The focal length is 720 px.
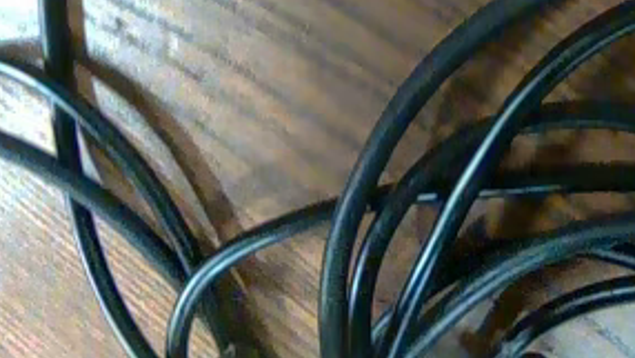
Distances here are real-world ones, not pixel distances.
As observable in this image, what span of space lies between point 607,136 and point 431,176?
2.4 centimetres

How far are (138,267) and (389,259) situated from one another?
0.046m

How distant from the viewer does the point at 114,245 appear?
0.427ft

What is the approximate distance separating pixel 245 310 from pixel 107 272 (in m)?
0.026

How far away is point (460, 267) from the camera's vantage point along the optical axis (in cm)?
10.4

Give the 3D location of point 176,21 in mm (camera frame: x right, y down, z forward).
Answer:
(-21, -24, 111)

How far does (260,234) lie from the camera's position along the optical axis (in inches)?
4.49

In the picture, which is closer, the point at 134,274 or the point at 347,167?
the point at 347,167

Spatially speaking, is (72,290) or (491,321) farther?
(72,290)

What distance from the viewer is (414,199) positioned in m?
0.100

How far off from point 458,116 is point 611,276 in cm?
3.1

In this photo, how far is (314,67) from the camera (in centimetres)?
10.5

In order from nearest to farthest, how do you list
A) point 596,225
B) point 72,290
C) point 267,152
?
point 596,225 < point 267,152 < point 72,290

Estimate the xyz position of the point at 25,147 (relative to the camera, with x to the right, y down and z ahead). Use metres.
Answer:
(-0.049, -0.006, 0.127)

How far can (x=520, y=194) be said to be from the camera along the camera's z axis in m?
0.097

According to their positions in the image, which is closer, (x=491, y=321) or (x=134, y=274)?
(x=491, y=321)

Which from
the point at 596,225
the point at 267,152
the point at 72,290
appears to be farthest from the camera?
the point at 72,290

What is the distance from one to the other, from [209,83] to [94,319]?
53 millimetres

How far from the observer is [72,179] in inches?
4.91

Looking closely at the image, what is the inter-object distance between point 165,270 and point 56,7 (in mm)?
46

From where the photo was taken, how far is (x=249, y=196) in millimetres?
117

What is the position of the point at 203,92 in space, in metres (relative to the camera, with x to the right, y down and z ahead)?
(-0.017, -0.014, 0.114)

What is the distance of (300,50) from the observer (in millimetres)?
105
